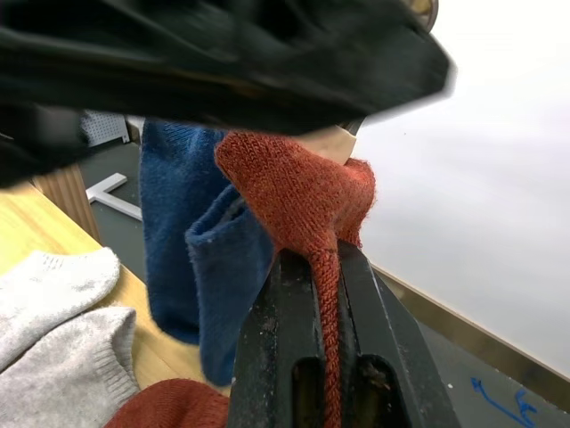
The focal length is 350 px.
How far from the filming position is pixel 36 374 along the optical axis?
22.3 cm

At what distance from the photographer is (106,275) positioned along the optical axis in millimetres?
290

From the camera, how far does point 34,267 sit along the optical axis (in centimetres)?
29.7

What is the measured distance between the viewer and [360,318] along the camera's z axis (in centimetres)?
6.2

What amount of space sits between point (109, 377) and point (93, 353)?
0.02m

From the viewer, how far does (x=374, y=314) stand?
2.49 inches

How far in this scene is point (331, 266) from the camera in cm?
7.1

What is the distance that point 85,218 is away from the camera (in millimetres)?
447

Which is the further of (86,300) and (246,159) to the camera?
(86,300)

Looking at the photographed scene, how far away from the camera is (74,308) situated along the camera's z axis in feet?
0.85

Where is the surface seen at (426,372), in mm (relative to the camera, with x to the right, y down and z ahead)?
(23, 26, 57)

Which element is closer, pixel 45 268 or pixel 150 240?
pixel 150 240

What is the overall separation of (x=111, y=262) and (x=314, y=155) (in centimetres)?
28.0

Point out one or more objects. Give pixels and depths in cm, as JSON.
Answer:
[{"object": "red sock", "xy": [307, 201], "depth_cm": 7.5}]

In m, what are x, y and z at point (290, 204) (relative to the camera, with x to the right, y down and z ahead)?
(0.001, -0.002, 0.075)

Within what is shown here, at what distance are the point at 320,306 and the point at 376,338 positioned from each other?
0.01 m

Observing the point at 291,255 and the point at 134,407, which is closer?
the point at 291,255
